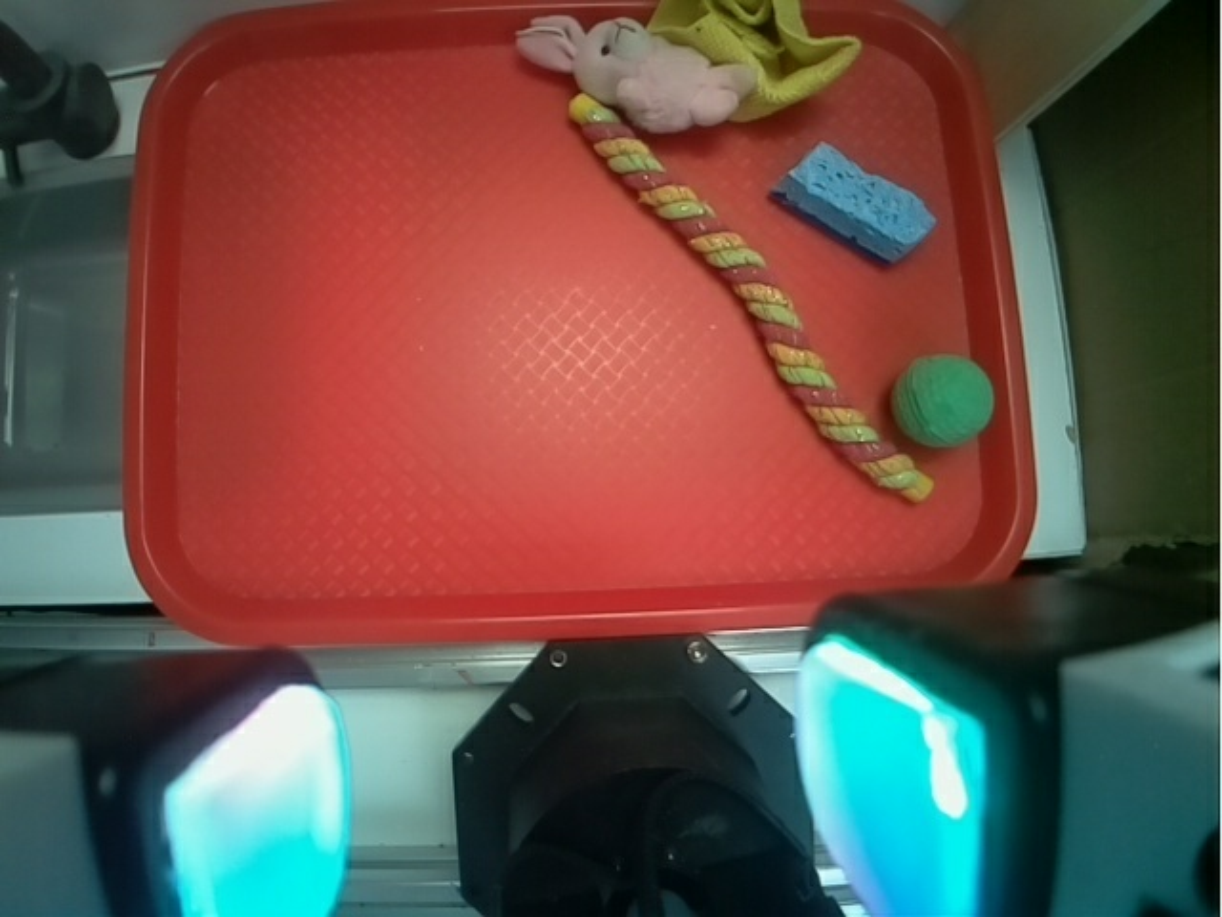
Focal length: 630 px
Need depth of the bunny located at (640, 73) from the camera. Depth: 11 in.
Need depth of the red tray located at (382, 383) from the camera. Depth: 11 in.
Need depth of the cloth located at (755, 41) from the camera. Depth: 11 in.
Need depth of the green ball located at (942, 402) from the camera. Depth: 10 in.
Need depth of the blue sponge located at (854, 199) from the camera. Depth: 11 in.
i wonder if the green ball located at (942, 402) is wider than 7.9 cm no
